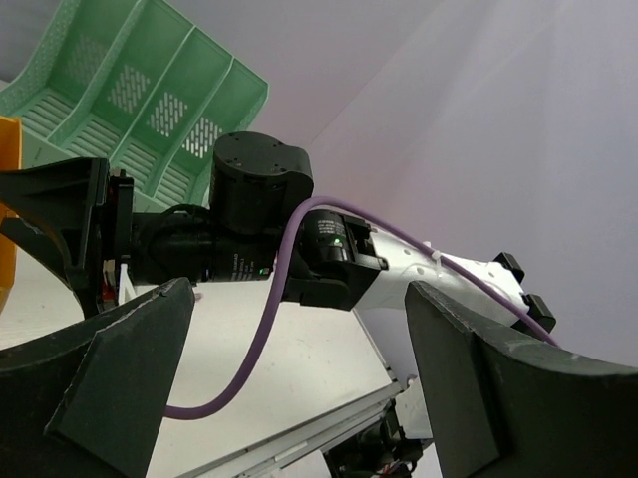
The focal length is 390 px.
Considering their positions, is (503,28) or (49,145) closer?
(49,145)

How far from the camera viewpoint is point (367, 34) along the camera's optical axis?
0.948 m

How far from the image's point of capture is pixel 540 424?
0.061 m

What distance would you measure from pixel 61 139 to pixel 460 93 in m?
0.840

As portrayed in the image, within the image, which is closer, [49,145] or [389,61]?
[49,145]

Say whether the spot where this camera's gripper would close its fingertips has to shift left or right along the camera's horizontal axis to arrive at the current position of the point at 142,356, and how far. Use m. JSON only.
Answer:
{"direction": "left", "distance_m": 0.041}

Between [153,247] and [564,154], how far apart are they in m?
0.829

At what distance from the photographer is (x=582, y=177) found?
76.6 centimetres

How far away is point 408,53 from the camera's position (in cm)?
101.3

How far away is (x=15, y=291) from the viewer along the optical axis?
0.474 m

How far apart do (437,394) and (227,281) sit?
22.3 cm

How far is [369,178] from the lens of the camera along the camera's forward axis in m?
1.061

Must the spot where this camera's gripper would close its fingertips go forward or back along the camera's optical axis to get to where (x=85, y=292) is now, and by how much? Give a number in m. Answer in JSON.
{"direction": "forward", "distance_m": 0.094}

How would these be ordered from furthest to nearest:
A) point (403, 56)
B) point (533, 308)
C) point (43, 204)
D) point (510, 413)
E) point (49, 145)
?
point (403, 56) > point (49, 145) > point (533, 308) > point (43, 204) > point (510, 413)

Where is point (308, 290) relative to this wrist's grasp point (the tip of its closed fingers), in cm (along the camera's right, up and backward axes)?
(0.3, -2.0, -15.7)

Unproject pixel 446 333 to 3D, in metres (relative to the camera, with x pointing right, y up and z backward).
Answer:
(0.036, -0.024, -0.103)

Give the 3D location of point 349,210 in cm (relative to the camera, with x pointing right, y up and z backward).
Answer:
(3.4, 2.8, -34.8)

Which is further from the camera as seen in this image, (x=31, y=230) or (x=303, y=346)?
(x=303, y=346)

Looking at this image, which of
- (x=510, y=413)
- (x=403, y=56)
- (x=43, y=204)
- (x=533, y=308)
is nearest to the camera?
(x=510, y=413)

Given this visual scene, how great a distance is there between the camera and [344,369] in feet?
2.659

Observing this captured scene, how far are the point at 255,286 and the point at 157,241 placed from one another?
519mm

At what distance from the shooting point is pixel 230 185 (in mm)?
256

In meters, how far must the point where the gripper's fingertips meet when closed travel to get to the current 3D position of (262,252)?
0.156

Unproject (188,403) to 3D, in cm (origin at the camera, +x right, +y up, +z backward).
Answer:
(-16.9, -22.2, -53.6)

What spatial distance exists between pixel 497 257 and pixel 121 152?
2.256 feet

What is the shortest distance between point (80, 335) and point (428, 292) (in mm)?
97

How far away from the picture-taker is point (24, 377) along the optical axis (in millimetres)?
64
